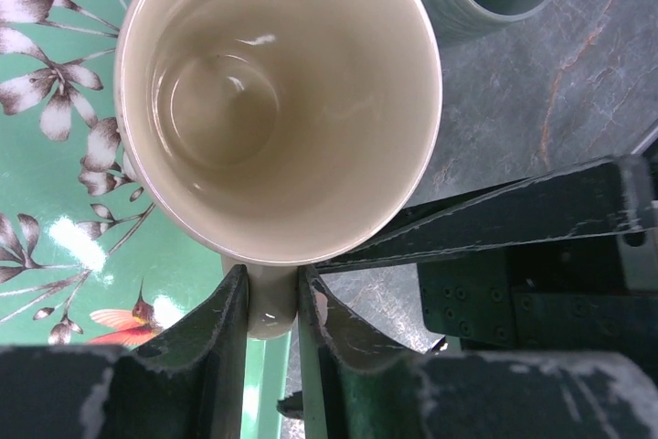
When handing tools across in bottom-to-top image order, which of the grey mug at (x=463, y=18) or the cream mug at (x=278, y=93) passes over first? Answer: The cream mug
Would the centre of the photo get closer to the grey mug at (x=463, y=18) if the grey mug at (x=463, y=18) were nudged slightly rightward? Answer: No
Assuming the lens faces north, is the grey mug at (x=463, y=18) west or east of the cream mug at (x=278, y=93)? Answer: East
